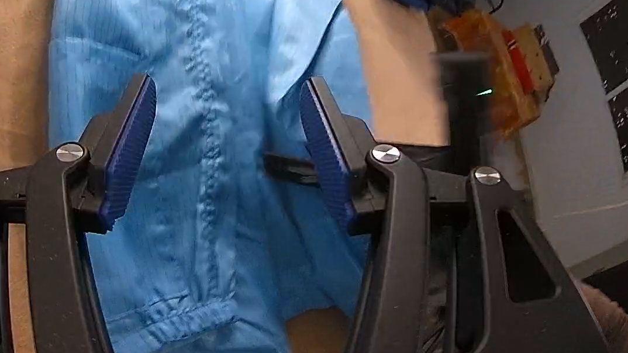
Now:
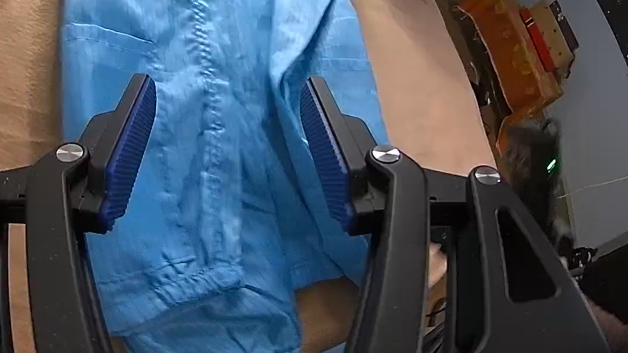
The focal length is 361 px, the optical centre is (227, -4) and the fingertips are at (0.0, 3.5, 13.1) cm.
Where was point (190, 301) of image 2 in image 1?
[183, 338]
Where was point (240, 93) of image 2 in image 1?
[238, 119]
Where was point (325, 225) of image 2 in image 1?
[318, 254]
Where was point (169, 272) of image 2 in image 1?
[162, 309]
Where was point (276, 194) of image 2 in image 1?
[271, 225]
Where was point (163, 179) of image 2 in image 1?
[156, 211]
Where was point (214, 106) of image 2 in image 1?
[211, 133]
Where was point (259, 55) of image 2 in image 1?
[258, 78]
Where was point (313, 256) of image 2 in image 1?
[304, 286]
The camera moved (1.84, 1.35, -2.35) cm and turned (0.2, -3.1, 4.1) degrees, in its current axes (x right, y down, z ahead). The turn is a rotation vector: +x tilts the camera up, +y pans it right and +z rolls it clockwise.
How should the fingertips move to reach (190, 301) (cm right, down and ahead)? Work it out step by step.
In image 1: (183, 338)
Lens distortion: too large to triangulate
Estimated depth ≈ 15.5 cm
Right of the camera ≈ -2.2 cm
Down from the camera ≈ 18.1 cm
From the fingertips = (right, down, depth) - fingertips = (-2.2, 18.1, 15.5) - (0.0, 3.5, 13.1) = (-2.2, 14.6, 2.4) cm
Between the fingers? no
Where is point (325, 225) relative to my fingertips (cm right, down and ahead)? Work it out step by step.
In image 1: (318, 254)
Lens distortion: too large to triangulate
Estimated depth ≈ 23.0 cm
Right of the camera ≈ 7.6 cm
Down from the camera ≈ 17.8 cm
From the fingertips = (right, down, depth) - fingertips = (7.6, 17.8, 23.0) - (0.0, 3.5, 13.1) = (7.6, 14.3, 9.9) cm
Between the fingers? no
